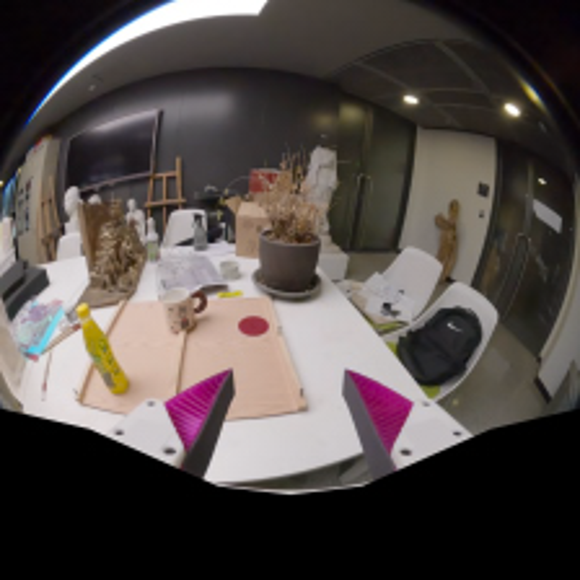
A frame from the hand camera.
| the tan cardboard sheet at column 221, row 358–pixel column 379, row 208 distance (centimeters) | 380 |
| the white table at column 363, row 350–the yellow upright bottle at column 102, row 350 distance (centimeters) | 66 |
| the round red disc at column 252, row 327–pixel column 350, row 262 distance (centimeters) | 296 |
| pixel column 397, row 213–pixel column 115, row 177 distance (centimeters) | 451 |
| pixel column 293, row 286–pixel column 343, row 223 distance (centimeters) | 296 |
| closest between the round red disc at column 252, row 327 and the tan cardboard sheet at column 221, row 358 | tan cardboard sheet |
